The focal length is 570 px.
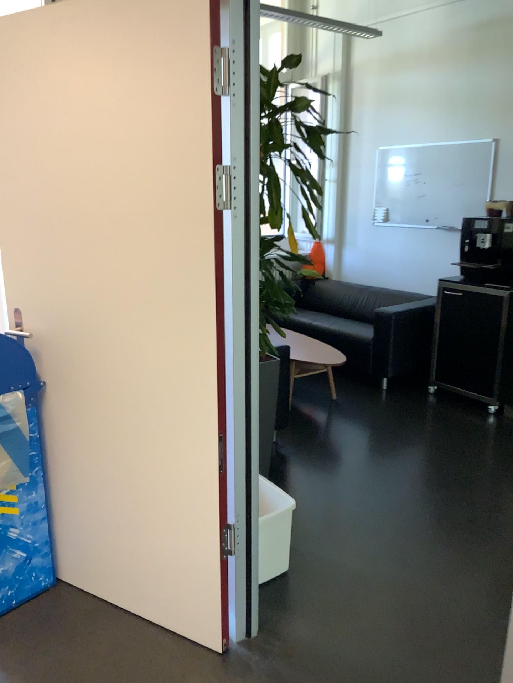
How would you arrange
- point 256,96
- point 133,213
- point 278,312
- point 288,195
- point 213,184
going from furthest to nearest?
point 278,312 → point 288,195 → point 256,96 → point 133,213 → point 213,184

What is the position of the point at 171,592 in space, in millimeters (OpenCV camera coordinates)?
(-300, 920, 2033)

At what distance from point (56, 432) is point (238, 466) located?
2.41 feet

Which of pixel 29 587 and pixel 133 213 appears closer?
pixel 133 213

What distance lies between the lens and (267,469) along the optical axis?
2943 mm

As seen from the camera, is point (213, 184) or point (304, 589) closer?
point (213, 184)

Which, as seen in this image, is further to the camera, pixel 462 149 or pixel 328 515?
pixel 462 149

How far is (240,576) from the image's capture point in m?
2.04

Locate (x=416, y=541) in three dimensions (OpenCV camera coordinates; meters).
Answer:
(0.73, 0.94, 2.58)

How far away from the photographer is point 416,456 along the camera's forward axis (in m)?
3.42

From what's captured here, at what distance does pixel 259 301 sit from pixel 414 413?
1.90 meters

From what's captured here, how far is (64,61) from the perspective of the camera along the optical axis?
5.77 ft

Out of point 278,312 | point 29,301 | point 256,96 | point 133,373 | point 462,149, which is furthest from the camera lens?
point 462,149

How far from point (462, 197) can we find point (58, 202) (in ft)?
11.9

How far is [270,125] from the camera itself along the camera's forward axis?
8.18ft

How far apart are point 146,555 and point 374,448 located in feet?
6.08

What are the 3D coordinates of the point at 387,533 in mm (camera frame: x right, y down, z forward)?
(610, 924, 2643)

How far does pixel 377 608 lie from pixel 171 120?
1872mm

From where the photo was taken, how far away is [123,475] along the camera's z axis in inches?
80.0

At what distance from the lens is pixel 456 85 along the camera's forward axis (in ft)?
14.6

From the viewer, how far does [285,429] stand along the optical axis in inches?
149

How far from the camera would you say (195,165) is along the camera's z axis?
1603 millimetres

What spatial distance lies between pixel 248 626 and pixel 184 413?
0.87m
